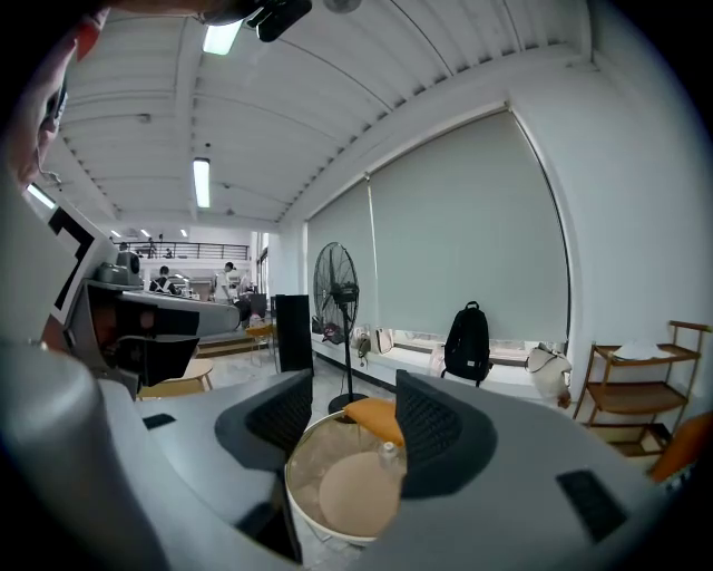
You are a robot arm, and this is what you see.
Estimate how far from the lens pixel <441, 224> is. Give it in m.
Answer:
1.25 meters
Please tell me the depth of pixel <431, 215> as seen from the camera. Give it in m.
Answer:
1.31 meters
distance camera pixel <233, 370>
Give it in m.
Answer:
1.85 meters
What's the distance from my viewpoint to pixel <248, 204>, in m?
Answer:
2.60 meters
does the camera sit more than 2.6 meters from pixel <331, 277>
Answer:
No
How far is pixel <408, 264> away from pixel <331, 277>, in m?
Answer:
0.73 meters
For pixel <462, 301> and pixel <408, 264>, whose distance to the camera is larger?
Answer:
Pixel <408, 264>
